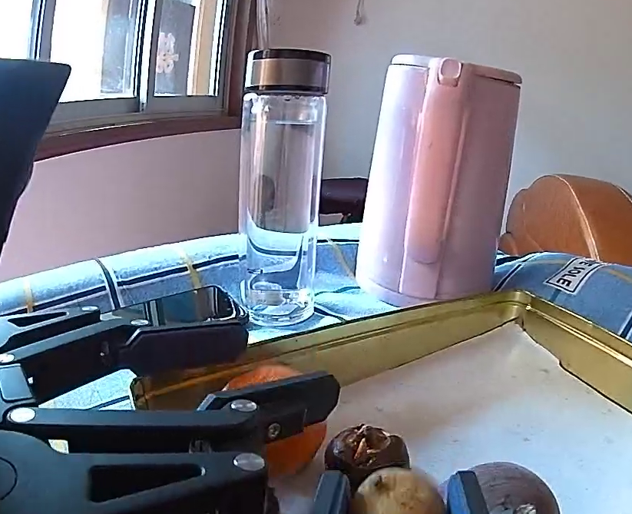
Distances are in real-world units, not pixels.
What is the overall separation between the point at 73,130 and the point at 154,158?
0.363m

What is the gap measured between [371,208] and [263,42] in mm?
1958

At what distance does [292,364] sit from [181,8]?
2.084 meters

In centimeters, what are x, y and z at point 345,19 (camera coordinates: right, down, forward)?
(10.3, -129.0, 231.5)

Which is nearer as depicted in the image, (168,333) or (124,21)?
(168,333)

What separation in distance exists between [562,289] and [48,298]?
463 millimetres

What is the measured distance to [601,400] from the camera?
26.3 cm

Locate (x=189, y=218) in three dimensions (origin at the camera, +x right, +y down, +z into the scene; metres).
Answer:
(-0.501, -0.166, 1.829)

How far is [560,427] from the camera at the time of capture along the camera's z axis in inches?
9.38

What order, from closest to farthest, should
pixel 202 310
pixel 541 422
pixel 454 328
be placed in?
pixel 541 422 < pixel 454 328 < pixel 202 310

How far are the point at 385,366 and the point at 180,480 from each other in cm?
21.5

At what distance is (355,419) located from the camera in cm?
24.7

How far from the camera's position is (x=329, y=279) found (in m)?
0.470

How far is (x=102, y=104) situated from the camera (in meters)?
1.450

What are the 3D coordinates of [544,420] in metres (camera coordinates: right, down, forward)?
(0.136, 0.095, 0.245)

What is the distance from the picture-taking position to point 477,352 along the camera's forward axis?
31.0cm

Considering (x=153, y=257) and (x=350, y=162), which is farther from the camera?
(x=350, y=162)

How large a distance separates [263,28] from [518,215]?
144.5 centimetres

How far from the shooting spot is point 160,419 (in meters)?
0.108

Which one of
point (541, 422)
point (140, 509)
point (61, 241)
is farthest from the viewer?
point (61, 241)

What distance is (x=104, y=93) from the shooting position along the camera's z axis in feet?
4.995

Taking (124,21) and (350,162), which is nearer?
(124,21)

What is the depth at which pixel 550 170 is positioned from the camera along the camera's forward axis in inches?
86.41
